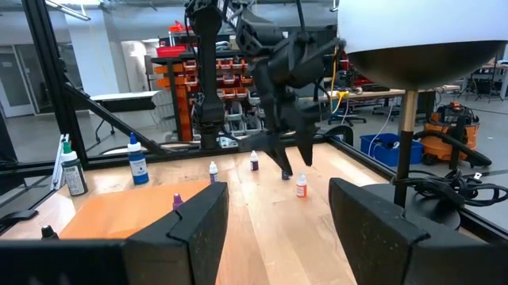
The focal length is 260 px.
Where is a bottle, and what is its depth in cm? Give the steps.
Pixel: (71, 163)
Opposite edges: (65, 141), (78, 195)
Span in the image = √((78 - 65)² + (195 - 141)²) = 56 px
Physical span ≈ 12.3 cm
Distance = focal length · physical span / span in the image = 260 · 12.3 / 56 = 57.1 cm
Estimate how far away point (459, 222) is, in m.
0.349
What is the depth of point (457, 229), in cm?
34.0
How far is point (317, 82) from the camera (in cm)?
39.9
